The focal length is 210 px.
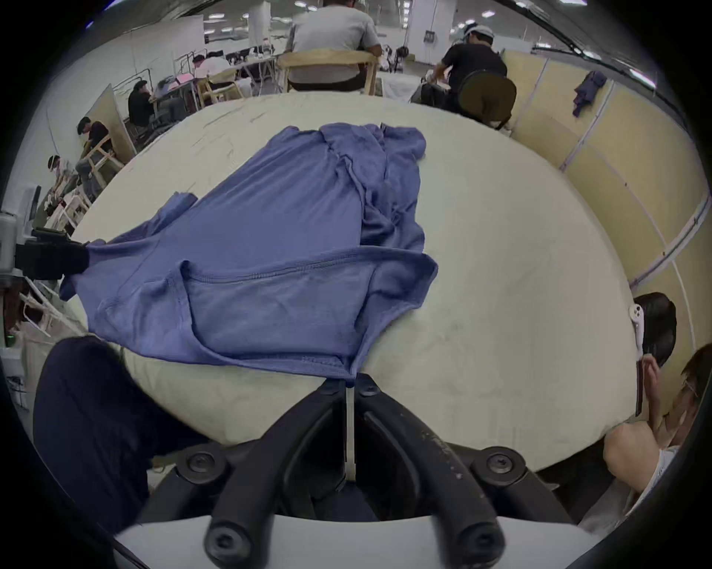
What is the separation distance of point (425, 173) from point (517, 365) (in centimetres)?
34.0

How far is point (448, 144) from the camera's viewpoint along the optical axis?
0.439 metres

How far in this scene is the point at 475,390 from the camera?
17.5 cm

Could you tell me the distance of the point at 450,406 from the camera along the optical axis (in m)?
0.168

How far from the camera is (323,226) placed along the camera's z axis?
9.61 inches

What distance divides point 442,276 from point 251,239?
0.230m

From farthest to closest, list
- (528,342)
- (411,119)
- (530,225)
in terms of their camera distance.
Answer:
(411,119)
(530,225)
(528,342)

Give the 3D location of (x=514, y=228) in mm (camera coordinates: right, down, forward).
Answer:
(281, -102, 298)

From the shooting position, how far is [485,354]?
7.60 inches

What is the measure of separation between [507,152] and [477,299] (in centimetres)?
67.9

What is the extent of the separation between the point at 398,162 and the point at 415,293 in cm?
25.3

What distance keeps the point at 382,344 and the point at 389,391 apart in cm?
4.5

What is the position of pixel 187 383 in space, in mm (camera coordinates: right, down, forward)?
(-175, 102, 156)

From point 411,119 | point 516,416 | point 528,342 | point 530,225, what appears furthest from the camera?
point 411,119

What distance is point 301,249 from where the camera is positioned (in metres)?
0.226

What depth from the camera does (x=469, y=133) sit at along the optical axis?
53.5 centimetres

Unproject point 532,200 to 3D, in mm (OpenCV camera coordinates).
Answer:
(427, -206, 366)

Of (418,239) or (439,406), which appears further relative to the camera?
(418,239)

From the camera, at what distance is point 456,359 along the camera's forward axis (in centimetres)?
18.9

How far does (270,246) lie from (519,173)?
0.676 meters

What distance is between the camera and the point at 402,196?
0.287 m

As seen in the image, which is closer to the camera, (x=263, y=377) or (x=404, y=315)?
(x=263, y=377)

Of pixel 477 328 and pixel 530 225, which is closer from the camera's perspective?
pixel 477 328
